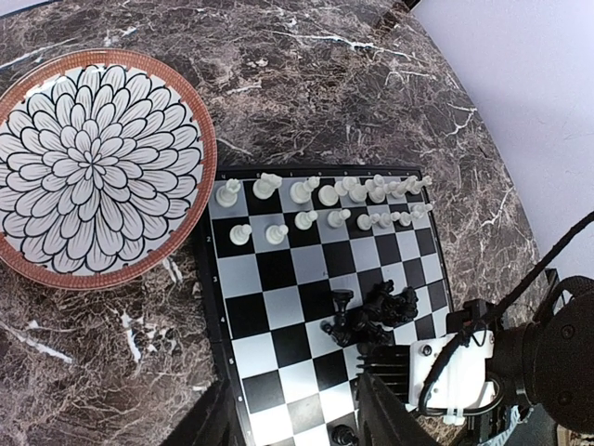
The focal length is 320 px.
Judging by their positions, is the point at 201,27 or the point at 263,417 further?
the point at 201,27

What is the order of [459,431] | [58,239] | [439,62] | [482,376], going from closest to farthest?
[482,376]
[58,239]
[459,431]
[439,62]

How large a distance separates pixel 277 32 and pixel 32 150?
1.033ft

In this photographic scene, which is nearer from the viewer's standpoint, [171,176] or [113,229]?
[113,229]

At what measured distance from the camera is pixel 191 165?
9.70 inches

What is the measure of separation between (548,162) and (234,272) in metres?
0.643

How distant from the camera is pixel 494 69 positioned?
52.4 cm

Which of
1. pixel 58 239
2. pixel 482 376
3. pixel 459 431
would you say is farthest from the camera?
pixel 459 431

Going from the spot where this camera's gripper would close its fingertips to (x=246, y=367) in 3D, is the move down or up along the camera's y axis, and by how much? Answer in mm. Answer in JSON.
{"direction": "down", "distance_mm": 57}

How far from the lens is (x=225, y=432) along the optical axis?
3.15 inches

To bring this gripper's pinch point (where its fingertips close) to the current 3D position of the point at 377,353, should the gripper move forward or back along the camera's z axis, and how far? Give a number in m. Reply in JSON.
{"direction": "forward", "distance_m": 0.066}

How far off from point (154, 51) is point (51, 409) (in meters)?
0.347

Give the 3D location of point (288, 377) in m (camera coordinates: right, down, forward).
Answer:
(-0.001, 0.125, 0.240)

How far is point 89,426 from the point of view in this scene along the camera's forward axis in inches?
7.03

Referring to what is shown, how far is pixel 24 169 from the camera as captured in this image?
0.195 meters

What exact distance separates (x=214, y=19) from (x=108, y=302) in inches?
13.07

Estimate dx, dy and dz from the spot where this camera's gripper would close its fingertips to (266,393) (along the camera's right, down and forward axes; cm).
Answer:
(-2.0, 8.1, 13.8)

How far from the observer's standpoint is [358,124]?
37.2cm

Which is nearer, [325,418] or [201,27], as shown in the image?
[325,418]

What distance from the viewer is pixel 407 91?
443mm

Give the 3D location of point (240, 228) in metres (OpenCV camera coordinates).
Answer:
(-0.037, 0.003, 0.241)

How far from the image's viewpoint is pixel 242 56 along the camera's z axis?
1.076 feet

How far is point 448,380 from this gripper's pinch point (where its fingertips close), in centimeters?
10.5

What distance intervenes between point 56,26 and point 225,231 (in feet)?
1.001

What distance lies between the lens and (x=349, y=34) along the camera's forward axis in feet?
1.395

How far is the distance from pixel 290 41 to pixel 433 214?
0.935 feet

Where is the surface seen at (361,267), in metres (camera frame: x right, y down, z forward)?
(0.069, 0.041, 0.297)
